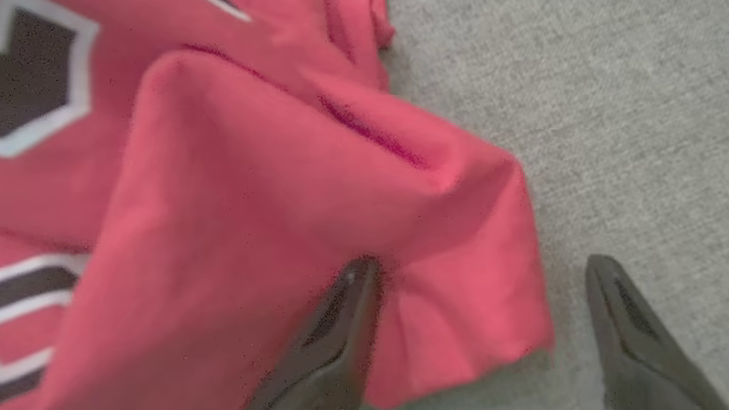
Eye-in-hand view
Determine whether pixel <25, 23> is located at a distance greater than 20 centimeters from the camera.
No.
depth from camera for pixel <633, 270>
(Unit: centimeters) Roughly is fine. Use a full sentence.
From the viewpoint of this photo, pixel <633, 270> is 10 centimeters away.
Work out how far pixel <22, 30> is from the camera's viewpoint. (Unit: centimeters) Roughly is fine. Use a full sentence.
Looking through the camera, pixel <22, 30> is about 9 centimeters away.
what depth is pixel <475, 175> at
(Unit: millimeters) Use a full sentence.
Pixel <475, 175> lies at roughly 87 millimeters from the camera.
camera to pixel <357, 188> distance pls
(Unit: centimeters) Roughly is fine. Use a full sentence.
Relative to the camera, pixel <357, 188> sits at a depth of 9 centimeters.
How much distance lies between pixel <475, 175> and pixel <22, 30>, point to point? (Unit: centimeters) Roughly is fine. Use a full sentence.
The actual distance between pixel <475, 175> and pixel <22, 30> is close to 7 centimeters.
